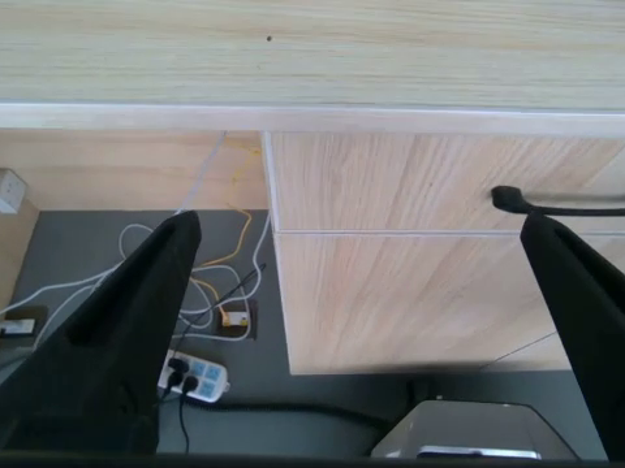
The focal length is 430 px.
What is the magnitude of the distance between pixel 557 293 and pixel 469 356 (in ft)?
2.46

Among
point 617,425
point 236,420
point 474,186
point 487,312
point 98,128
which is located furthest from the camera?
point 236,420

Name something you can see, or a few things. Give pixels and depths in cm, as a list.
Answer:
- power strip (197,378): 91.7 cm
- black drawer handle (581,211): 28.6 cm

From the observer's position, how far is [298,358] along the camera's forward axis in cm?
75.5

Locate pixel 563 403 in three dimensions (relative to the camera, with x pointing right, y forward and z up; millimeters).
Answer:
(554, 922, -375)

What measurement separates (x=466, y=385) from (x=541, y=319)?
1.367 ft

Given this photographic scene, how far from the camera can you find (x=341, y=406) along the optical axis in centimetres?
91.8

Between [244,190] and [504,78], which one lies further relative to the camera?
[244,190]

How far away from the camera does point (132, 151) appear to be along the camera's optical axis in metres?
0.89

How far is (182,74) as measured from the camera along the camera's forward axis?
0.23 m

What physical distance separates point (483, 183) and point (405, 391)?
2.488 ft

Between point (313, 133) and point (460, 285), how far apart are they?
0.29 meters

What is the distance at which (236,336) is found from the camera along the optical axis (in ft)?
3.17

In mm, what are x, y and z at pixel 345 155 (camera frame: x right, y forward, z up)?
(20, 253, 46)

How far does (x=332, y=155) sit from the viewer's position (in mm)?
253

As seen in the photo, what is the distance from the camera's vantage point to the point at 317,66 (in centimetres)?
23.4

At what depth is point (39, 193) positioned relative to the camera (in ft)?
3.33

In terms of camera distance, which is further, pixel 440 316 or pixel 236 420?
pixel 236 420
